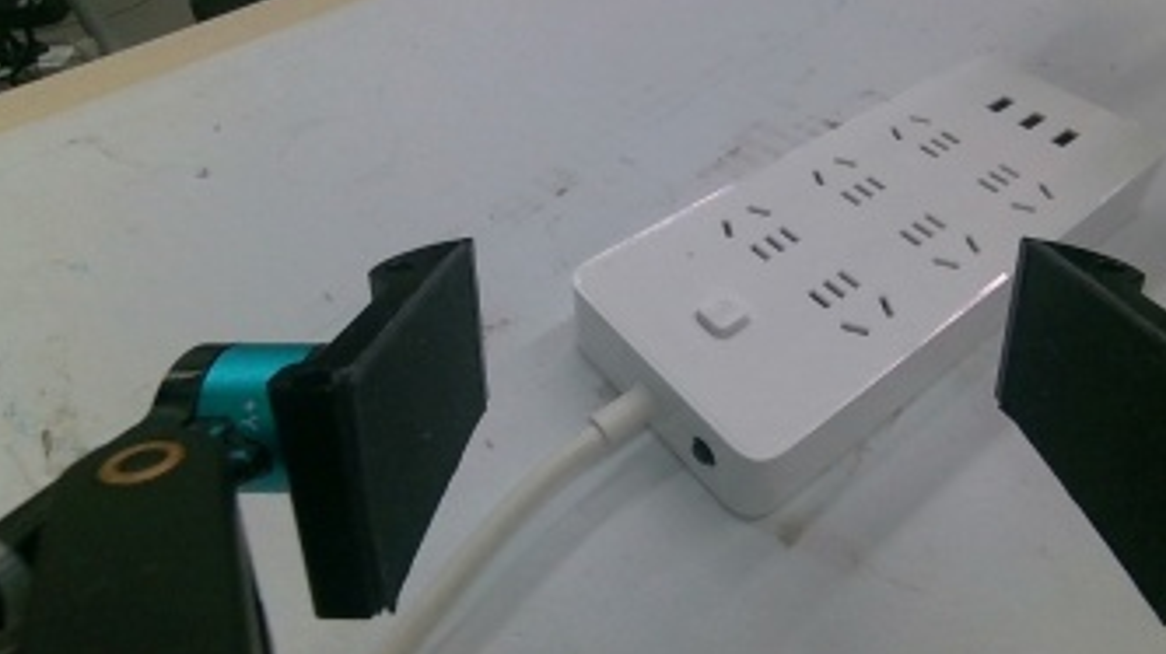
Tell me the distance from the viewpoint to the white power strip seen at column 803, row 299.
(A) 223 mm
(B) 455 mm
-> (A) 223 mm
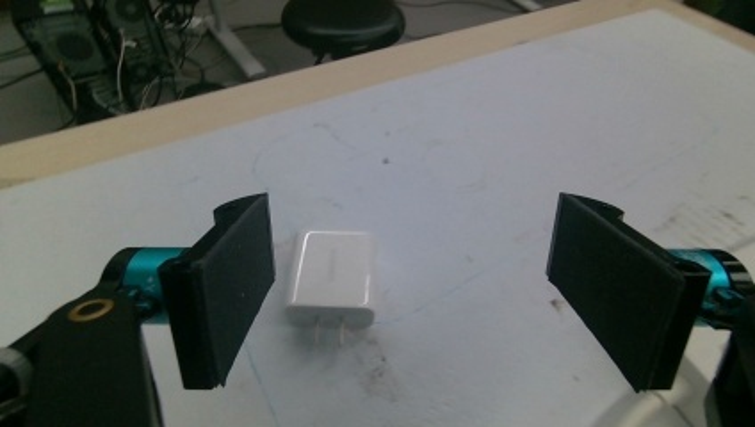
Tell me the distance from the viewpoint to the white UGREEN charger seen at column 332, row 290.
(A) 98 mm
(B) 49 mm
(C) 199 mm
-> (C) 199 mm
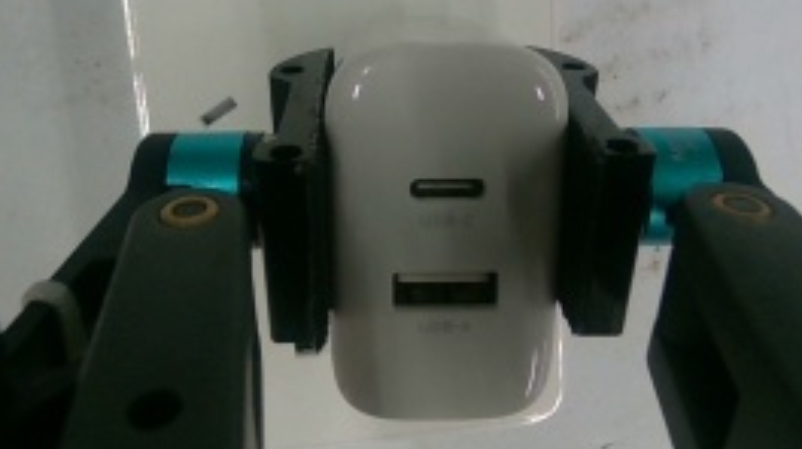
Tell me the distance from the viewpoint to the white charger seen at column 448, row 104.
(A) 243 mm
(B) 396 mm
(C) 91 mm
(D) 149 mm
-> (C) 91 mm
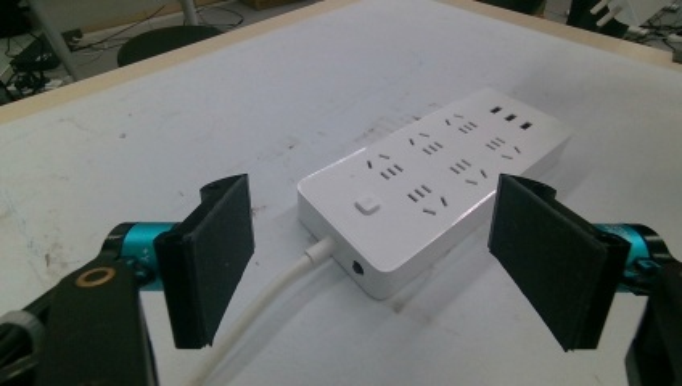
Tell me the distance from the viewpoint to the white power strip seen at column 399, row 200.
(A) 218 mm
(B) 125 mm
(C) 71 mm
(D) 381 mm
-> (A) 218 mm
